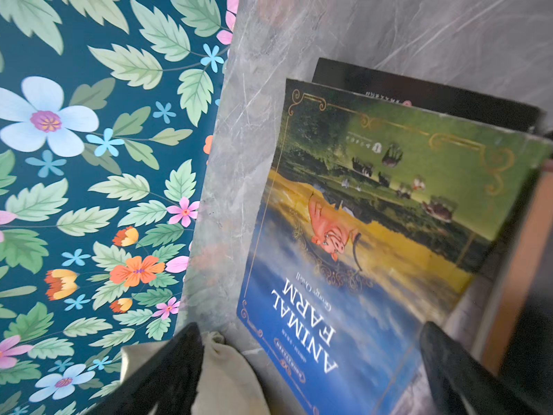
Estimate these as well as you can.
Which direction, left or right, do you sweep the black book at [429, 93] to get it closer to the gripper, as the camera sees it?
left
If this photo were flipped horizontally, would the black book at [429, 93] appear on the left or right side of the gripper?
left
